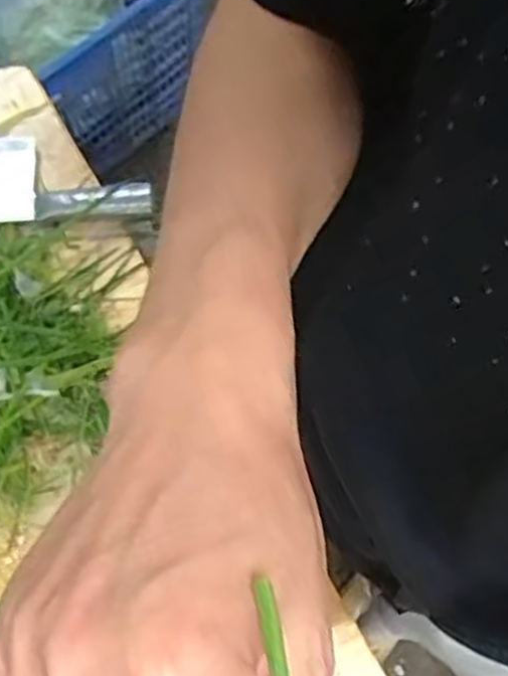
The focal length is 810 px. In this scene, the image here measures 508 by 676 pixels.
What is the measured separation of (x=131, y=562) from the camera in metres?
0.189

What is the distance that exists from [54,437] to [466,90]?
467 mm

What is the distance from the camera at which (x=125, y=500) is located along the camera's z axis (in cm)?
20.9

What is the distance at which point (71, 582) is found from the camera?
19.3 centimetres

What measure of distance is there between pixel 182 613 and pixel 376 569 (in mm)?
380

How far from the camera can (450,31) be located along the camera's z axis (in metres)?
0.278

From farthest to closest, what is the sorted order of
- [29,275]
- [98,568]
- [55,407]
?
[29,275] > [55,407] > [98,568]

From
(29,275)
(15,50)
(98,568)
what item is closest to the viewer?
(98,568)

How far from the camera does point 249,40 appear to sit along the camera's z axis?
1.116 feet

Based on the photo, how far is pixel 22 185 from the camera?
0.791 m

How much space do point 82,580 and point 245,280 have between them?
0.351ft

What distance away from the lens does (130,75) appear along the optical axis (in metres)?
1.449

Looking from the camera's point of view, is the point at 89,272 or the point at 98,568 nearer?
the point at 98,568

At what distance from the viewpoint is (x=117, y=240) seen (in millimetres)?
751

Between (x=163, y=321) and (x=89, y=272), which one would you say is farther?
(x=89, y=272)

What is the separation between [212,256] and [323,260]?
0.350 feet

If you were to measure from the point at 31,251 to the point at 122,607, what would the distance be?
23.26 inches

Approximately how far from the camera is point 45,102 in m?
0.815

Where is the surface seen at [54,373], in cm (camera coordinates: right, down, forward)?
(-16.6, 3.0, 66.1)

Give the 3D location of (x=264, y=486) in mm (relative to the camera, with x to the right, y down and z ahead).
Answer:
(2, 39, 209)

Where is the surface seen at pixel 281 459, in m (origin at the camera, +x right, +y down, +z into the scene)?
(0.007, 0.033, 0.218)
